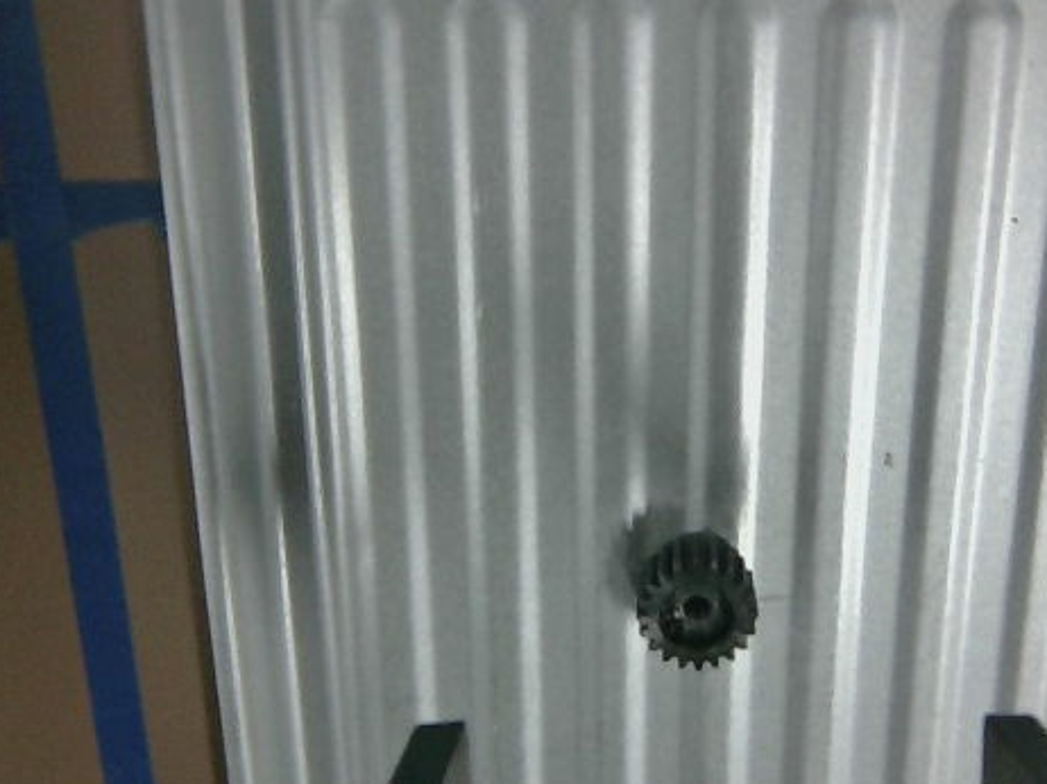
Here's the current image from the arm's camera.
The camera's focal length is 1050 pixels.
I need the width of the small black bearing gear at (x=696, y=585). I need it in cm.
2.1 cm
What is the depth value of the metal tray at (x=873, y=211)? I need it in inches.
7.1 in
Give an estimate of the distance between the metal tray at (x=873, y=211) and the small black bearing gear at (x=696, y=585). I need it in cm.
7.2 cm
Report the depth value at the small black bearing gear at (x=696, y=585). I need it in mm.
185 mm
